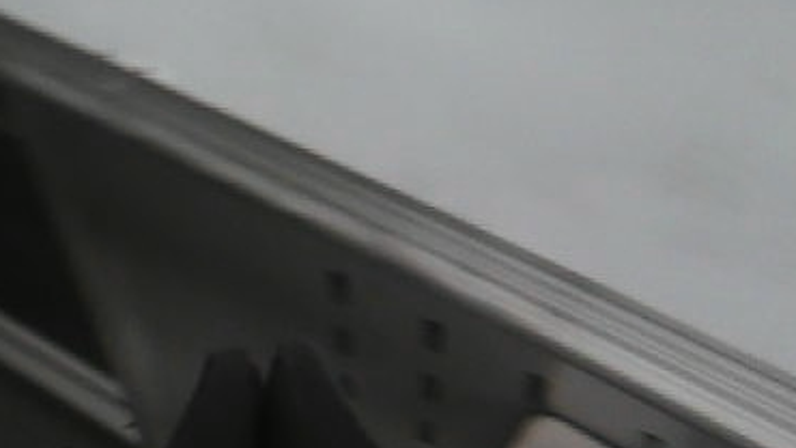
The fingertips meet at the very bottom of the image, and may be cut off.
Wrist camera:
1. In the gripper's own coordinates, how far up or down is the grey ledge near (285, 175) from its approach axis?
Down: 33 mm
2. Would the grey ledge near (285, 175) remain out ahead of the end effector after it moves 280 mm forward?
No
